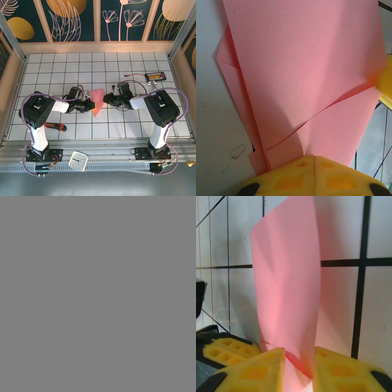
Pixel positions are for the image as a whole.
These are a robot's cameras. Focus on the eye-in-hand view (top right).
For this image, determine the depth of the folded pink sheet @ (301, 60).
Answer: Its depth is about 8.1cm.
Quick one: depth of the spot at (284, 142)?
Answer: Somewhere near 8.1cm.
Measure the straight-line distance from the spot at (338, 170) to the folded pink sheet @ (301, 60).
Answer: The distance is about 5.1cm.
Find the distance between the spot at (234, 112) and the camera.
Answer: I'd estimate 6.3cm.
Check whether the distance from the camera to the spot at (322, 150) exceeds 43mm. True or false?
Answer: True
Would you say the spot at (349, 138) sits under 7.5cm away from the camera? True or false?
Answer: False
